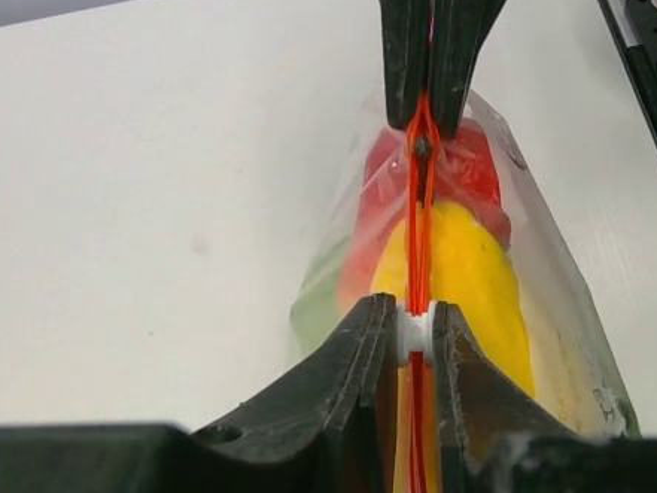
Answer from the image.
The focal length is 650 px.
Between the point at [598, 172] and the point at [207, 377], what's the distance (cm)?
30.8 cm.
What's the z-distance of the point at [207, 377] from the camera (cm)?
44.8 cm.
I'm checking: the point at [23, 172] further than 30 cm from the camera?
Yes.
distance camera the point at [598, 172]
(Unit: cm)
44.7 cm.
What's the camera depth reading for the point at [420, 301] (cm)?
15.0 cm.
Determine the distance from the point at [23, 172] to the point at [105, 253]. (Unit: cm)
13.9 cm.
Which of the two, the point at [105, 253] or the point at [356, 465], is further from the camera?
The point at [105, 253].
